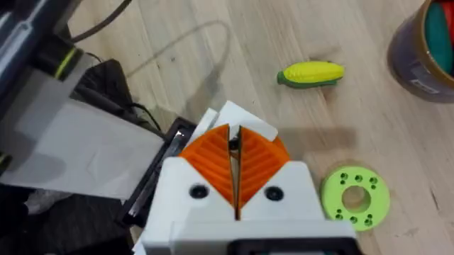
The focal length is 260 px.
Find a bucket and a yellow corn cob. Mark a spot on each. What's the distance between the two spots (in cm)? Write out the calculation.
Bucket: at (418, 57), depth ≈ 28.6 cm
Yellow corn cob: at (312, 72), depth ≈ 34.8 cm
Offset in the image plane ≈ 9.7 cm
Depth offset = 34.8 - 28.6 = 6.2 cm
Distance = sqrt(offset in the image plane^2 + depth offset^2) = sqrt(9.7^2 + 6.2^2) = 11.5 cm
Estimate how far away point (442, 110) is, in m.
0.353
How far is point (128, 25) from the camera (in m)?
0.430
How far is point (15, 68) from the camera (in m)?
0.115
